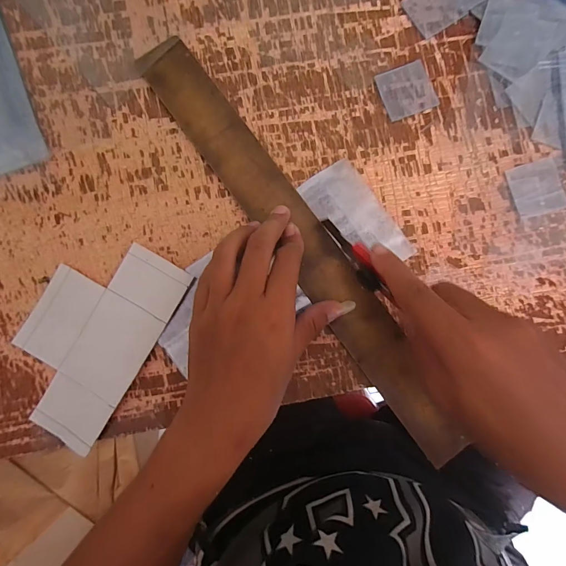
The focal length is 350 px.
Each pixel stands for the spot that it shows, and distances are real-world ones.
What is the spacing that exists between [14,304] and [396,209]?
34.0cm

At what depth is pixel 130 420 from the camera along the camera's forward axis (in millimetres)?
290

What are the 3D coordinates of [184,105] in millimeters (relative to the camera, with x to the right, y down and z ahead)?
(-87, -157, 307)

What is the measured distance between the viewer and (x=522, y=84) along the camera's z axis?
12.33 inches

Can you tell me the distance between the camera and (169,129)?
1.021ft

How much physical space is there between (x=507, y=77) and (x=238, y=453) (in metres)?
0.390

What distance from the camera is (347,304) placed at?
28.7 cm

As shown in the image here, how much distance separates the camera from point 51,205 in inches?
11.86

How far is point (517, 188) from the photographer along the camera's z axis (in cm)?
30.8

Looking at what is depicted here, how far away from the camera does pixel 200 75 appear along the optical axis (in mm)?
311

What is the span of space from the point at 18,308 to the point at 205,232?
170 mm

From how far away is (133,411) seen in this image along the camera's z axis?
29.1cm

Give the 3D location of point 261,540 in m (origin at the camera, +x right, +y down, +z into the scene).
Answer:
(-0.022, 0.254, 0.343)

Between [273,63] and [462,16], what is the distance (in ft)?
0.601

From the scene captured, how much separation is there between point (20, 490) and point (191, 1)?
3.505 feet

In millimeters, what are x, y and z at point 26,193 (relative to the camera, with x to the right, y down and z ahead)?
(-223, -78, 302)

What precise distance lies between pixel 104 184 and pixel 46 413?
199 mm

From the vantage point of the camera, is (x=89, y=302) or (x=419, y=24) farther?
(x=419, y=24)

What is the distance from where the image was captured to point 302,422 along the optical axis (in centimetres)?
44.8
